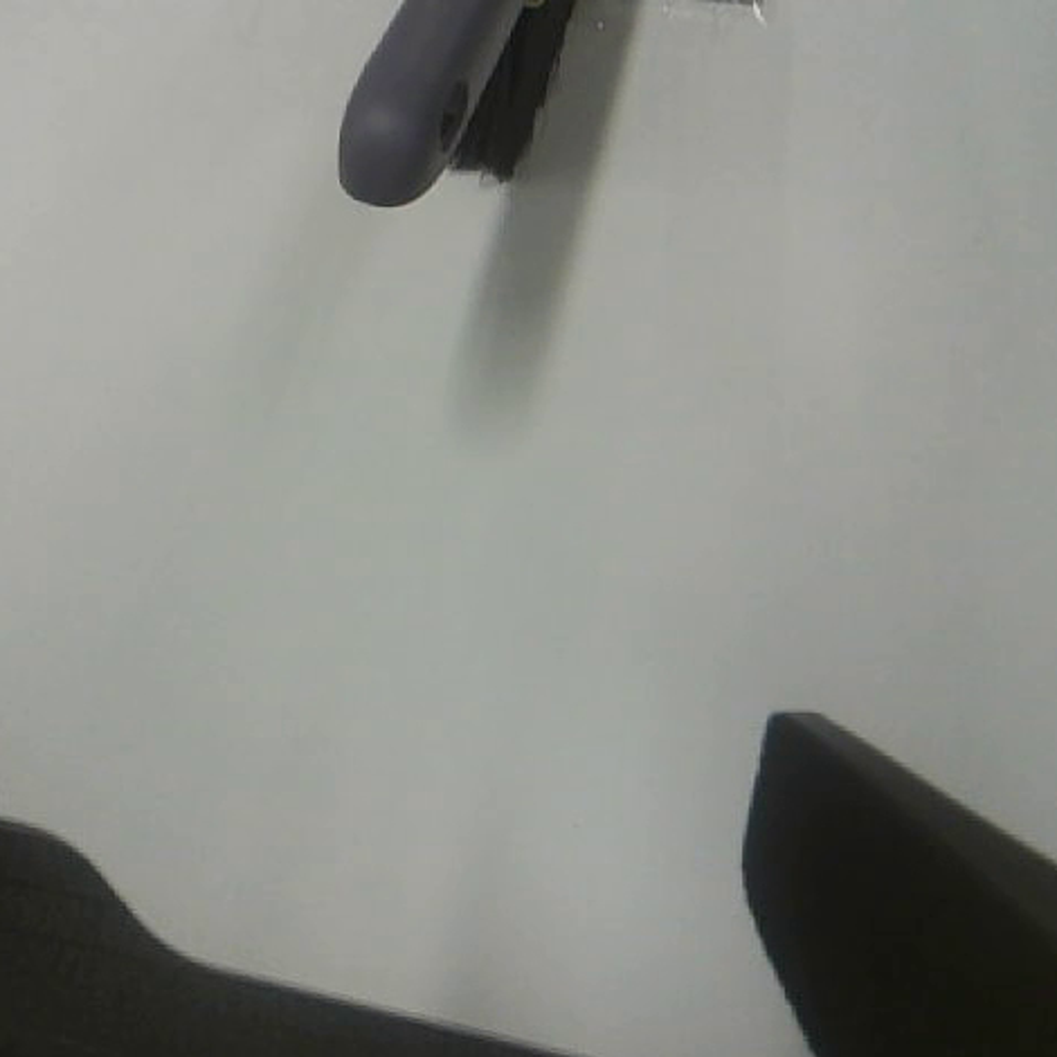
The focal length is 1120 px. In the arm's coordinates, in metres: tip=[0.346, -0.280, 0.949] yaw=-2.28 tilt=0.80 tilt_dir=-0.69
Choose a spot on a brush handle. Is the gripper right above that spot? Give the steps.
Brush handle: pixel (428, 73)
Going straight down, the gripper lands at: (365, 936)
Error right in the picture ~ 0.016 m
Error up in the picture ~ 0.199 m
Picture right, in the arm's axes = (cos(yaw), sin(yaw)) = (cos(-2.28), sin(-2.28)) = (-0.651, -0.759)
Picture up, in the arm's axes = (-sin(yaw), cos(yaw)) = (0.759, -0.651)
Move = error right * picture right + error up * picture up = 0.016 * (-0.651, -0.759) + 0.199 * (0.759, -0.651) = (0.141, -0.142) m
New position = tip + move = (0.346, -0.280) + (0.141, -0.142) = (0.487, -0.422) m
Distance to move = sqrt(0.141**2 + (-0.142)**2) = 0.200 m
Lined up (within 0.02 m)? 0.200 >= 0.02, so no
